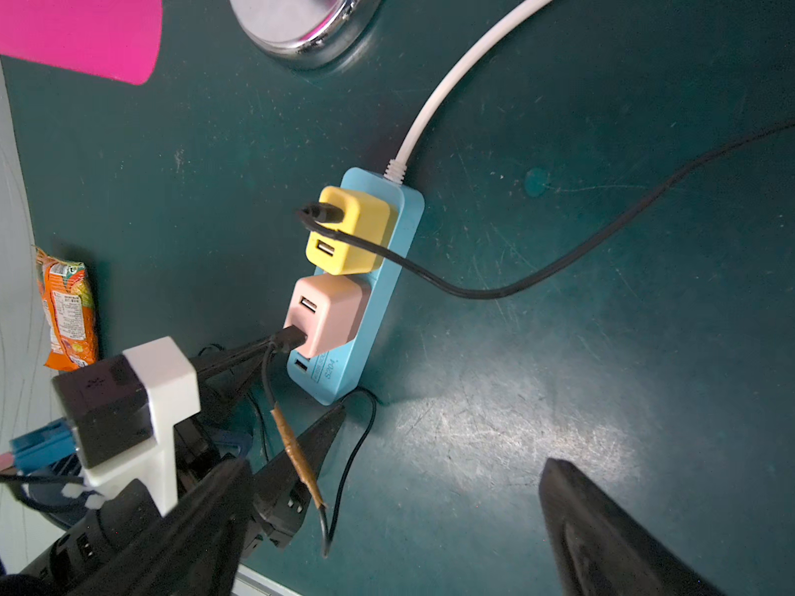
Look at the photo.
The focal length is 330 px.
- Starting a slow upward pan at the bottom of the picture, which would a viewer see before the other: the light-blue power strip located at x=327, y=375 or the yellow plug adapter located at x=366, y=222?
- The light-blue power strip.
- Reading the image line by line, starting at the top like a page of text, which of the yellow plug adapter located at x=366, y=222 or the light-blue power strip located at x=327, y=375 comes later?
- The light-blue power strip.
